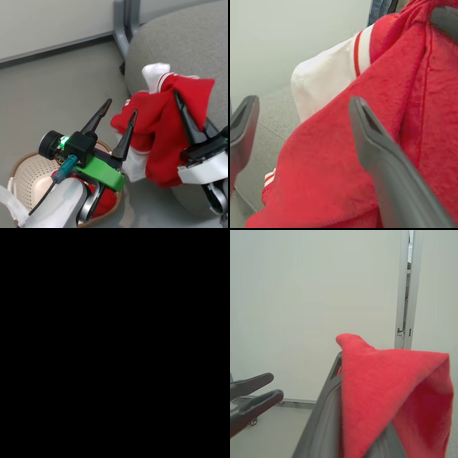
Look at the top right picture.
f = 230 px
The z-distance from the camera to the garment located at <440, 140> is 12.6 centimetres.
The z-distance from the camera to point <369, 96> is 12.8 centimetres.
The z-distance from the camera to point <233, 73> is 72.3 centimetres.
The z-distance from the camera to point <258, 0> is 69.4 centimetres.
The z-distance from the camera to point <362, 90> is 12.9 centimetres.
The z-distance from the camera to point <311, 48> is 103.5 centimetres.
